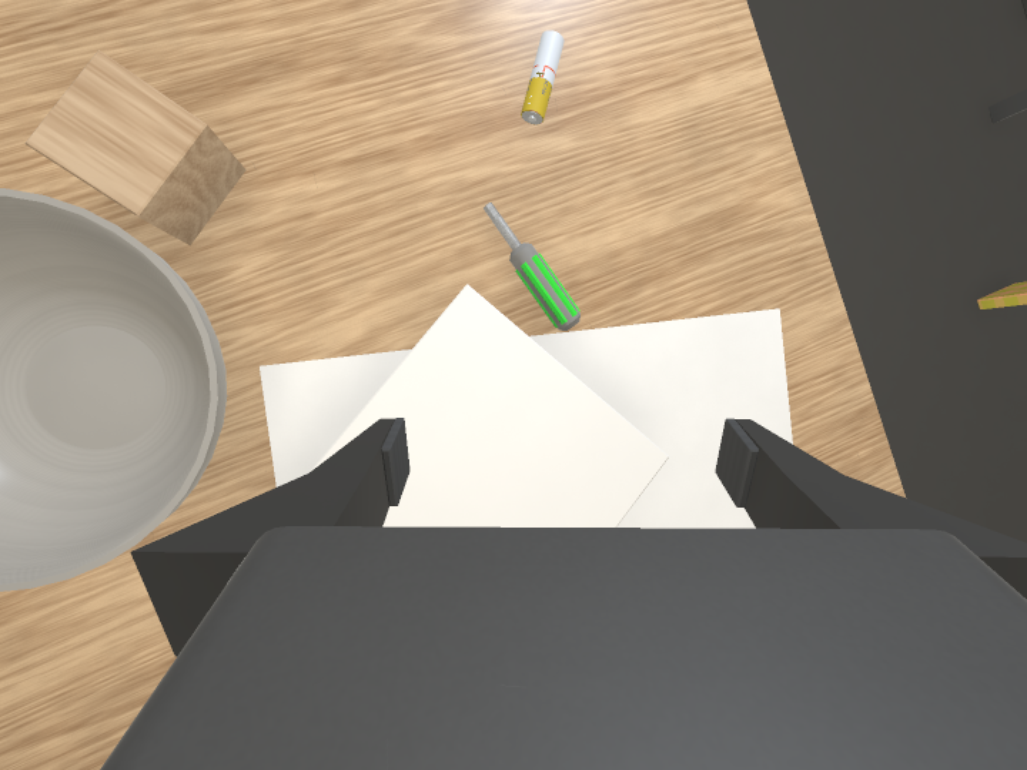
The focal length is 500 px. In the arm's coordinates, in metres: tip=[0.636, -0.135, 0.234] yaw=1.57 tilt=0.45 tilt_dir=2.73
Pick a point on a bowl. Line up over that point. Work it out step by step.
Bowl: pixel (94, 391)
Going straight down, the gripper lands at: (486, 406)
Error right in the picture ≈ -0.204 m
Error up in the picture ≈ 0.008 m
Picture right, in the arm's axes = (cos(yaw), sin(yaw)) = (cos(1.57), sin(1.57)) = (0.001, 1.000)
Picture up, in the arm's axes = (-sin(yaw), cos(yaw)) = (-1.000, 0.001)
Move = error right × picture right + error up × picture up = -0.204 × (0.001, 1.000) + 0.008 × (-1.000, 0.001) = (-0.008, -0.204) m
Target = tip + move = (0.636, -0.135) + (-0.008, -0.204) = (0.628, -0.339) m
Length of the move = √((-0.008)² + (-0.204)²) = 0.204 m
Already lined up (within 0.02 m)? 0.204 ≥ 0.02, so no
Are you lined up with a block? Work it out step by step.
Block: pixel (139, 149)
Going straight down, the gripper lands at: (486, 406)
Error right in the picture ≈ -0.157 m
Error up in the picture ≈ 0.118 m
Picture right, in the arm's axes = (cos(yaw), sin(yaw)) = (cos(1.57), sin(1.57)) = (0.001, 1.000)
Picture up, in the arm's axes = (-sin(yaw), cos(yaw)) = (-1.000, 0.001)
Move = error right × picture right + error up × picture up = -0.157 × (0.001, 1.000) + 0.118 × (-1.000, 0.001) = (-0.118, -0.157) m
Target = tip + move = (0.636, -0.135) + (-0.118, -0.157) = (0.518, -0.292) m
Length of the move = √((-0.118)² + (-0.157)²) = 0.196 m
Lined up (within 0.02 m)? 0.196 ≥ 0.02, so no
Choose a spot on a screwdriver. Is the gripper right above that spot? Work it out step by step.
Screwdriver: pixel (538, 277)
Going straight down, the gripper lands at: (486, 406)
Error right in the picture ≈ 0.034 m
Error up in the picture ≈ 0.074 m
Picture right, in the arm's axes = (cos(yaw), sin(yaw)) = (cos(1.57), sin(1.57)) = (0.001, 1.000)
Picture up, in the arm's axes = (-sin(yaw), cos(yaw)) = (-1.000, 0.001)
Move = error right × picture right + error up × picture up = 0.034 × (0.001, 1.000) + 0.074 × (-1.000, 0.001) = (-0.074, 0.034) m
Target = tip + move = (0.636, -0.135) + (-0.074, 0.034) = (0.562, -0.101) m
Length of the move = √((-0.074)² + 0.034²) = 0.081 m
Lined up (within 0.02 m)? 0.081 ≥ 0.02, so no
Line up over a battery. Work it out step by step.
Battery: pixel (542, 77)
Going straight down, the gripper lands at: (486, 406)
Error right in the picture ≈ 0.037 m
Error up in the picture ≈ 0.192 m
Picture right, in the arm's axes = (cos(yaw), sin(yaw)) = (cos(1.57), sin(1.57)) = (0.001, 1.000)
Picture up, in the arm's axes = (-sin(yaw), cos(yaw)) = (-1.000, 0.001)
Move = error right × picture right + error up × picture up = 0.037 × (0.001, 1.000) + 0.192 × (-1.000, 0.001) = (-0.192, 0.037) m
Target = tip + move = (0.636, -0.135) + (-0.192, 0.037) = (0.444, -0.098) m
Length of the move = √((-0.192)² + 0.037²) = 0.196 m
Already lined up (within 0.02 m)? 0.196 ≥ 0.02, so no
